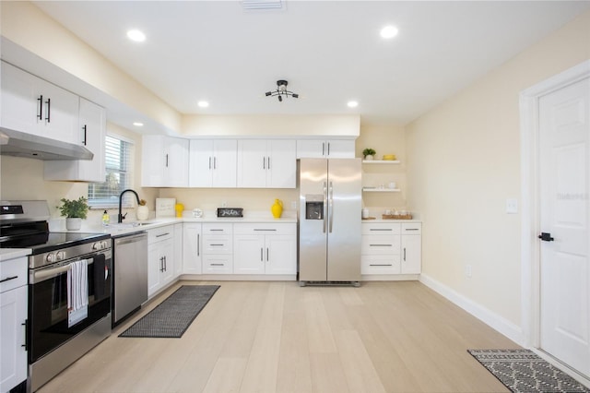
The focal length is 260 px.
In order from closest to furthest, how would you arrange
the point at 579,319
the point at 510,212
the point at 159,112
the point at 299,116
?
the point at 579,319, the point at 510,212, the point at 159,112, the point at 299,116

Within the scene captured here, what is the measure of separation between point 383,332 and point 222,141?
11.6 feet

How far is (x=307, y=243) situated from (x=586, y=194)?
2.85 m

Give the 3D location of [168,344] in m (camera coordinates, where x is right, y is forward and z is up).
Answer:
(-1.11, 2.30, -1.30)

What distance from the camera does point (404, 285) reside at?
3.90 meters

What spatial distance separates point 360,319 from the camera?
9.17 feet

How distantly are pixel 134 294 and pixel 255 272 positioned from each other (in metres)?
1.65

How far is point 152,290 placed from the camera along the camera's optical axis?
3.19 m

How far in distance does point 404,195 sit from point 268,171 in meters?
2.44

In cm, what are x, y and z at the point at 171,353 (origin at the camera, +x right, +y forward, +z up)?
(-102, 217, -130)

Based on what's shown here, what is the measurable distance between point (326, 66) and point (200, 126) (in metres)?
2.40

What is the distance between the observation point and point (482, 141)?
2799 millimetres

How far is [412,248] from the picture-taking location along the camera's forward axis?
4.07 metres

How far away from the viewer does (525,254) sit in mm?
2281

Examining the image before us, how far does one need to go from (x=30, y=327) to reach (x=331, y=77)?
3.23 meters

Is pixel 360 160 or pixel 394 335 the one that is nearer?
pixel 394 335

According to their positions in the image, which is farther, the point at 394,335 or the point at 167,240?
the point at 167,240

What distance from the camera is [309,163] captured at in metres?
3.90

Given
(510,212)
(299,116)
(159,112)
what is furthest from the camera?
(299,116)

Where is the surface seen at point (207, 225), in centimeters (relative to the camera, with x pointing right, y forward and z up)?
(-133, 403, -44)

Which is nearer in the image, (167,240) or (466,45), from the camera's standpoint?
(466,45)

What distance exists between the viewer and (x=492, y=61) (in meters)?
2.50

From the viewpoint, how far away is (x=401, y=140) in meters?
4.72
